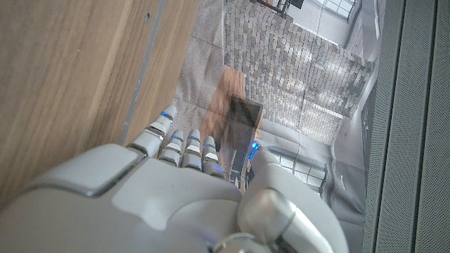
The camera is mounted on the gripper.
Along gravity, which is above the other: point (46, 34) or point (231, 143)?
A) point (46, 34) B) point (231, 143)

B) point (231, 143)

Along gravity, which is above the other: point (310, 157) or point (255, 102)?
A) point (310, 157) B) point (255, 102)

A) point (310, 157)

